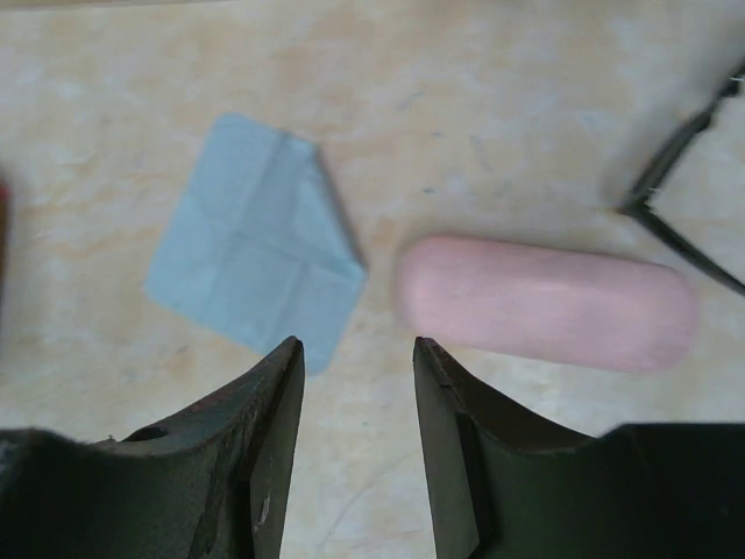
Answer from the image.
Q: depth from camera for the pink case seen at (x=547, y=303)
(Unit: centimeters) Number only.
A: 23.5
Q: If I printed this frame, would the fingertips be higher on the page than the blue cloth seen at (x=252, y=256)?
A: no
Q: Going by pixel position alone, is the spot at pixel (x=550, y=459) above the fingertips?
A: no
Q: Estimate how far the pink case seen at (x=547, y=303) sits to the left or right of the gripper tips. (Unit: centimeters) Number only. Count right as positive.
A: 9.4
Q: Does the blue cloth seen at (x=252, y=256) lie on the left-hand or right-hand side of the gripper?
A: left
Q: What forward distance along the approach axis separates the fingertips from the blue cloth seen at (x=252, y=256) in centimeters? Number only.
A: 12.3
